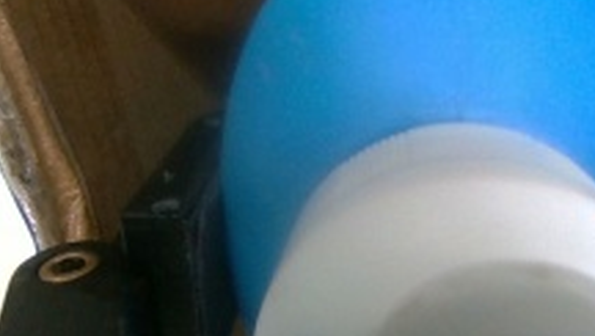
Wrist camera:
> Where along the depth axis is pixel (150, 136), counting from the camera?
9.3 centimeters
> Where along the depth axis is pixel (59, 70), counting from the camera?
8.6 centimeters
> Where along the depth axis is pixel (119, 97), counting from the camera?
9.8 centimeters
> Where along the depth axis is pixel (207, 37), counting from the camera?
14.2 centimeters
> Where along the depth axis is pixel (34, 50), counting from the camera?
8.1 centimeters
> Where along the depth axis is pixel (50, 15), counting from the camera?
8.6 centimeters
